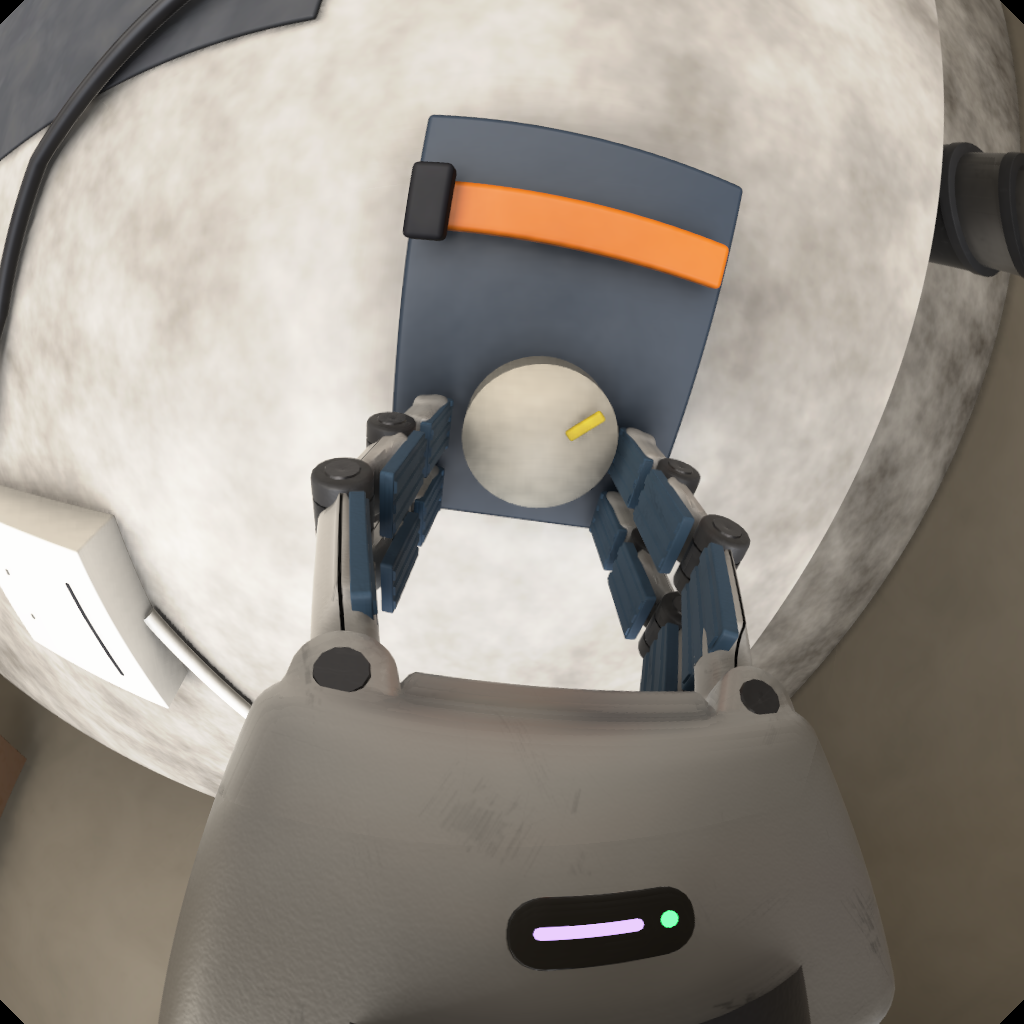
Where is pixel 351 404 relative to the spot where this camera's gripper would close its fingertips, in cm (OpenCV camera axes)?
(-8.3, -4.5, 4.5)

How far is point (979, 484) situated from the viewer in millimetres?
857

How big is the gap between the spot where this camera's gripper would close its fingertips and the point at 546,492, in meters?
0.008

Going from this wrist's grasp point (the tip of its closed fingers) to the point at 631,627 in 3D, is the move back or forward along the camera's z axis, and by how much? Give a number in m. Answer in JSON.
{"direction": "back", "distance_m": 0.024}

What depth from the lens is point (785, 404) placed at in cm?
19.2

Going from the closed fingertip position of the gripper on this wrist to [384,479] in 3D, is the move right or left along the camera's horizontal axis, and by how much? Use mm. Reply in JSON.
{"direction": "left", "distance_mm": 34}

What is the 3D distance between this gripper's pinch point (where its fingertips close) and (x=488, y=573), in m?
0.114

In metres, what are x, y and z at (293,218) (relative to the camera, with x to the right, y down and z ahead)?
(-0.099, -0.132, 0.142)

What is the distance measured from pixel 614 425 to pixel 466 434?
0.050m

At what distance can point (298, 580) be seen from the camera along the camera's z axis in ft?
0.842

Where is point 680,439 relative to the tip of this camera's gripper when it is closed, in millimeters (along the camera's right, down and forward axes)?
(82, -29, 56)

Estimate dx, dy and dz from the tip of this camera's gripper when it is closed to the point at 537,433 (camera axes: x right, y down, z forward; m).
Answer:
(0.004, -0.017, -0.016)

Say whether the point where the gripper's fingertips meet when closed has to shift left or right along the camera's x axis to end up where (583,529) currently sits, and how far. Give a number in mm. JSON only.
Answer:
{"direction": "right", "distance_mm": 35}

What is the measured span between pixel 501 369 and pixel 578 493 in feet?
0.169

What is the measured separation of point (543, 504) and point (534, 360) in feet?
0.169

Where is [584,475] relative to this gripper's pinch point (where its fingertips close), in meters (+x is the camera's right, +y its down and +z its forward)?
(0.020, -0.005, -0.004)

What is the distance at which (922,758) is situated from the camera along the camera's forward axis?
0.860 m

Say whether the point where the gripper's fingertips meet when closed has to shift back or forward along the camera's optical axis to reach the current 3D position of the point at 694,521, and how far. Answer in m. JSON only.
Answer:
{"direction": "back", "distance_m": 0.038}

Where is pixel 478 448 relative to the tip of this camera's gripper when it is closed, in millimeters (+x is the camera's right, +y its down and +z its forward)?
(-16, -13, -9)

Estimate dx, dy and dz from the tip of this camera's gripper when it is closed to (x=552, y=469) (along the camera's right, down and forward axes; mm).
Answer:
(9, -6, -9)
